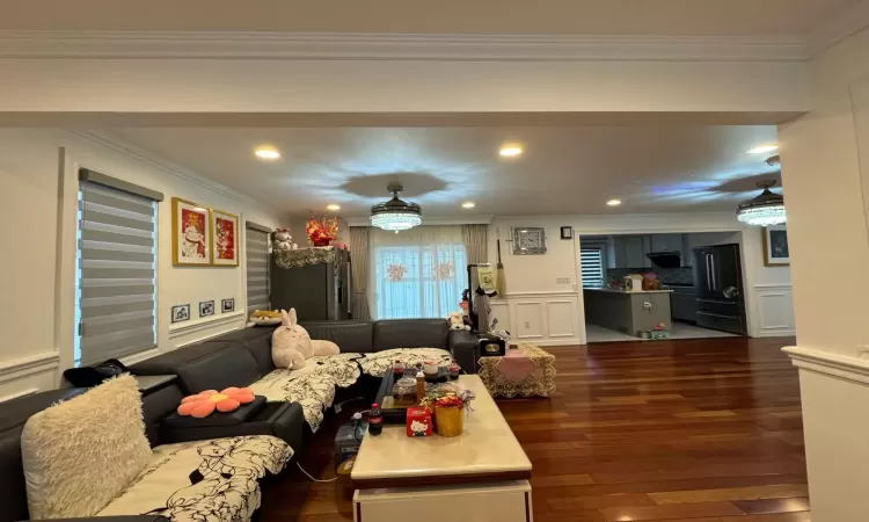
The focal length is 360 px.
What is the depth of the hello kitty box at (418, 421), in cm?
175.3
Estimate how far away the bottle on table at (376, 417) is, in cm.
181.2
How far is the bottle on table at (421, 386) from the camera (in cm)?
209.0
